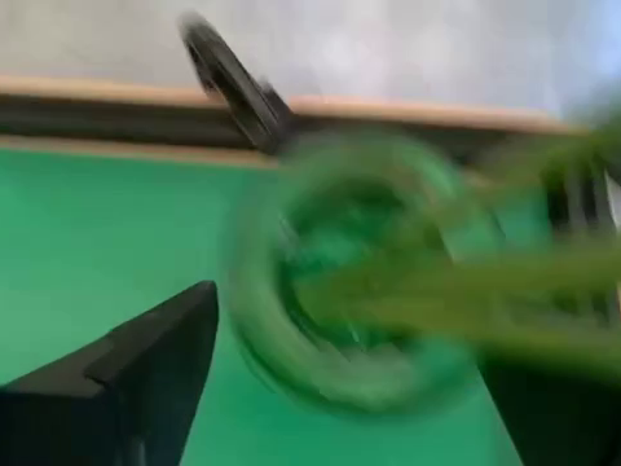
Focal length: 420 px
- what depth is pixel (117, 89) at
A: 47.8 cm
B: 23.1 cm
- B: 23.1 cm
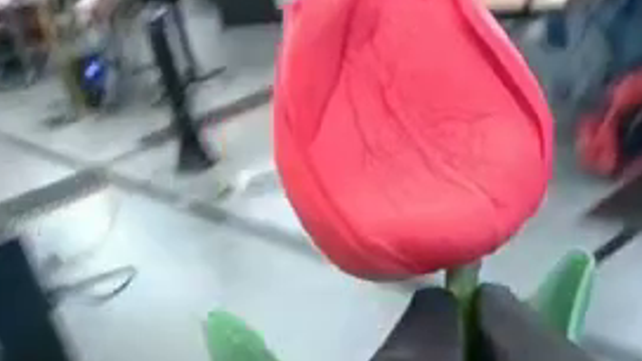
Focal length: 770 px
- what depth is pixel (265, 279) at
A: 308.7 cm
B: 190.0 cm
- A: 308.7 cm
